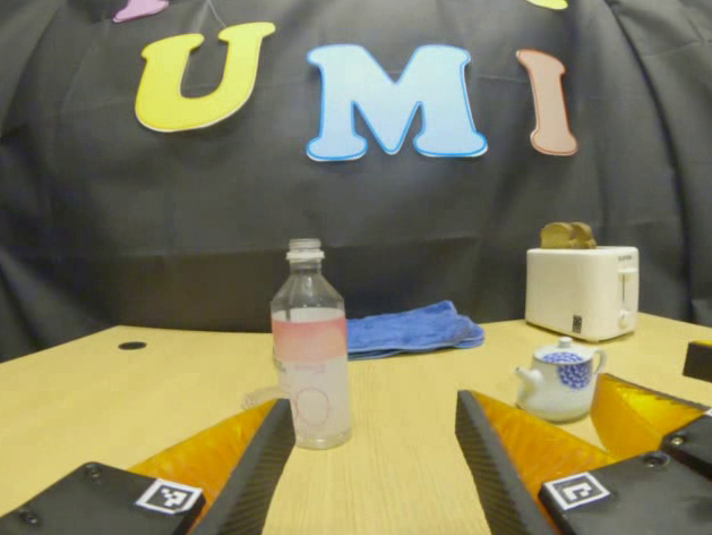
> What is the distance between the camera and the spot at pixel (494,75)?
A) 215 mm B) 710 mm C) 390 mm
B)
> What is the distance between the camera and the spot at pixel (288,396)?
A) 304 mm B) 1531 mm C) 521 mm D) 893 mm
A)
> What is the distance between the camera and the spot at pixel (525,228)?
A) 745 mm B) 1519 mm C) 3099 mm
A)
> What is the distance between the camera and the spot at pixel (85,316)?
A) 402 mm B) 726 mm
B)
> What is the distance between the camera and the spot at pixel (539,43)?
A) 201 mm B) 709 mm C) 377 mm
B)
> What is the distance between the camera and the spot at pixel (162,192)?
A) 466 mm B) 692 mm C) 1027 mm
B)
